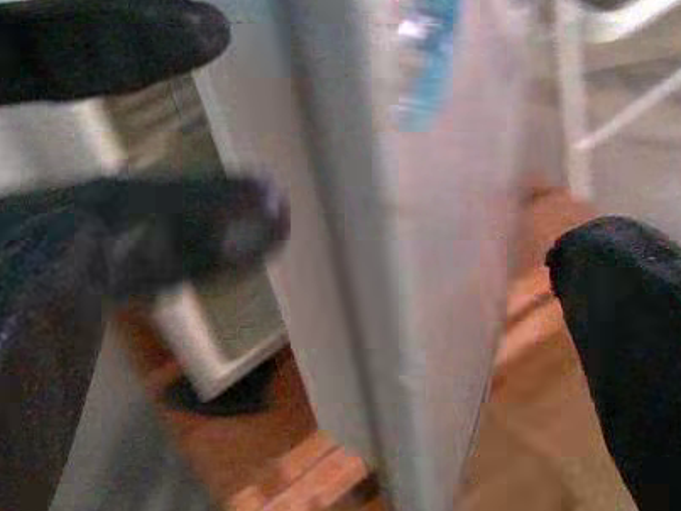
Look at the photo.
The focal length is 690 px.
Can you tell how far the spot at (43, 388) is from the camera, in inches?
3 in
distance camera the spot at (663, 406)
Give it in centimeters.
8 cm
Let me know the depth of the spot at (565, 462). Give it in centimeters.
86 cm
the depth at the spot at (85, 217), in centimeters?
9 cm
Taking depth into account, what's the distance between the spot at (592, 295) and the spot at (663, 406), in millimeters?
19 mm
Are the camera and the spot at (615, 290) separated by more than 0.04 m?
yes
